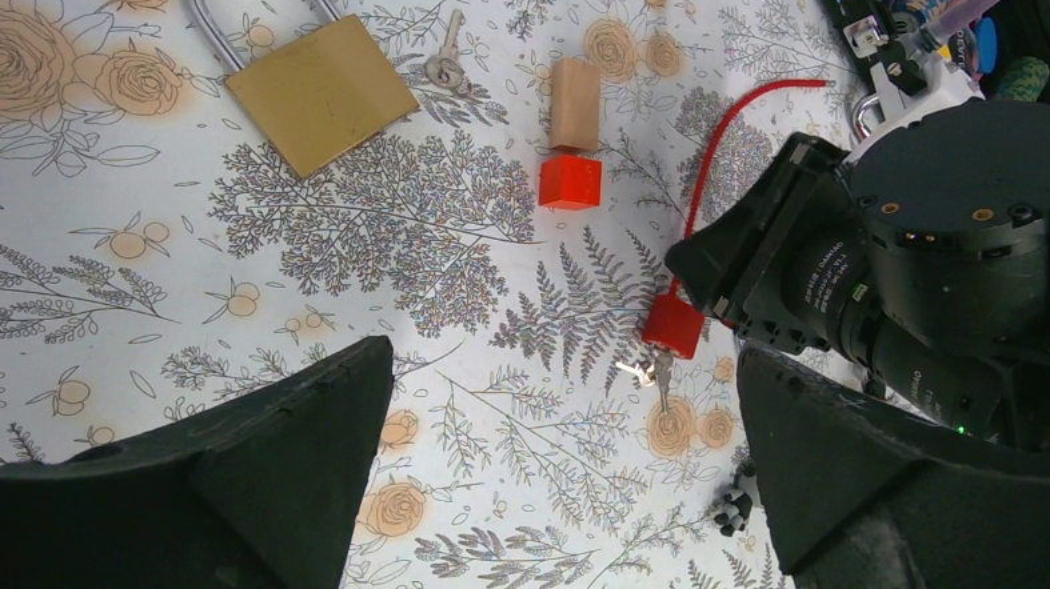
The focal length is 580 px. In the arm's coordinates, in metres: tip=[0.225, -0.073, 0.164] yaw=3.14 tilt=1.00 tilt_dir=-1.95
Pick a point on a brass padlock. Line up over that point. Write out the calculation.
Brass padlock: at (319, 92)
Spot straight below the gripper: (406, 321)
Error right in the picture ≈ -0.044 m
Error up in the picture ≈ 0.103 m
Picture right, in the arm's axes = (cos(yaw), sin(yaw)) = (cos(3.14), sin(3.14)) = (-1.000, 0.002)
Picture up, in the arm's axes = (-sin(yaw), cos(yaw)) = (-0.002, -1.000)
Move = error right · picture right + error up · picture up = -0.044 · (-1.000, 0.002) + 0.103 · (-0.002, -1.000) = (0.044, -0.103) m
Target = tip + move = (0.225, -0.073) + (0.044, -0.103) = (0.269, -0.176) m
Distance to move = √(0.044² + (-0.103)²) = 0.112 m
Lined up already (within 0.02 m)? 0.112 ≥ 0.02, so no
